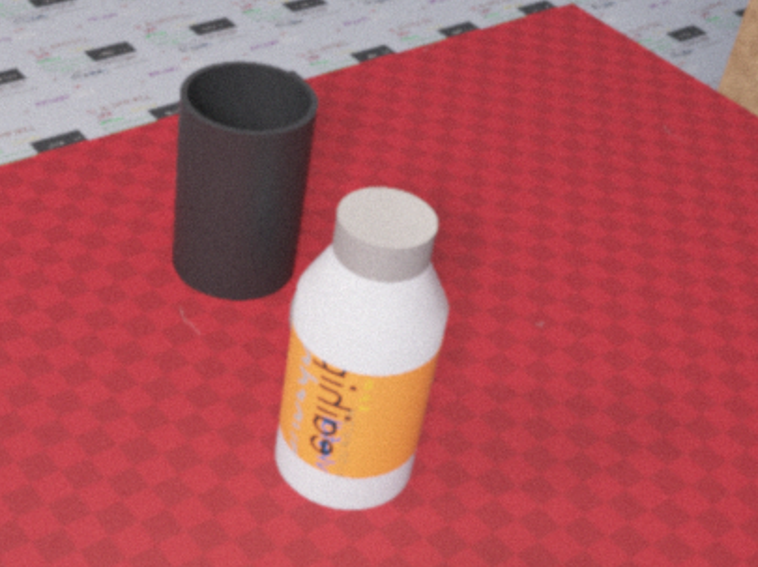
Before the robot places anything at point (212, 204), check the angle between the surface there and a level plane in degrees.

89°

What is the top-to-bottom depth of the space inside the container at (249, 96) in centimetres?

7.6 cm

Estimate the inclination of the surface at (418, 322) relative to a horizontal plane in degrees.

62°

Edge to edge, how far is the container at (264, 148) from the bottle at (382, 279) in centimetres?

6.2 cm

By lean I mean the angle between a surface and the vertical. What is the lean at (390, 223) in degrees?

90°

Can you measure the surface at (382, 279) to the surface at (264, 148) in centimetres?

10.2 cm

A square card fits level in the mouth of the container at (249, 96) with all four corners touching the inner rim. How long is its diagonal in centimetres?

4.6 cm

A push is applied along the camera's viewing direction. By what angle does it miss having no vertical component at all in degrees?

39°

